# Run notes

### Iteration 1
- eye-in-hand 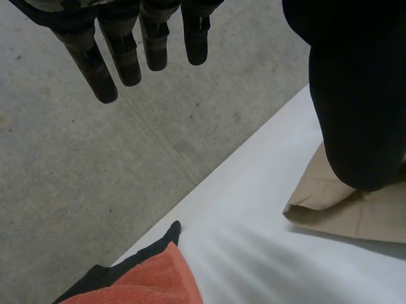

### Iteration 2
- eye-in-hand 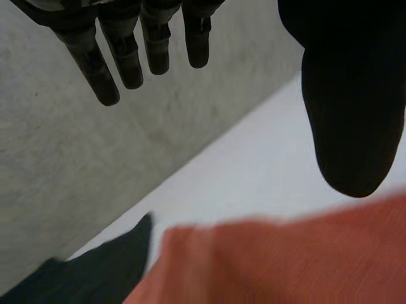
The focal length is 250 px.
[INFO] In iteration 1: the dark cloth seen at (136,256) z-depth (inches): 20.4
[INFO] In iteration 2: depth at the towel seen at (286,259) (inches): 9.3
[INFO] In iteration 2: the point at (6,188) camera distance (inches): 18.9
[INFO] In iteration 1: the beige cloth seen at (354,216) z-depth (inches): 9.0
